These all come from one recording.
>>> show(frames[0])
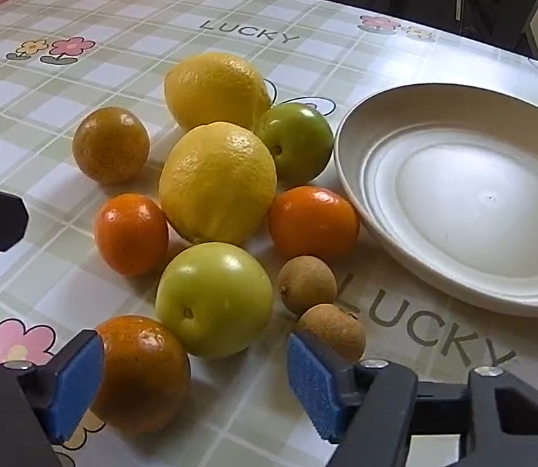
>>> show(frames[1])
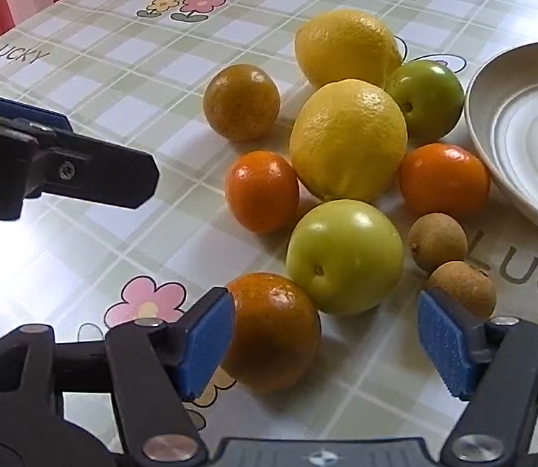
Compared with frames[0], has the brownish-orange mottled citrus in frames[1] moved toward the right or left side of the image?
right
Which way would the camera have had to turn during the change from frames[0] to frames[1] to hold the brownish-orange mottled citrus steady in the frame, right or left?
right
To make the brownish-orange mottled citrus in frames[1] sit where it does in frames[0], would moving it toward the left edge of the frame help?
yes
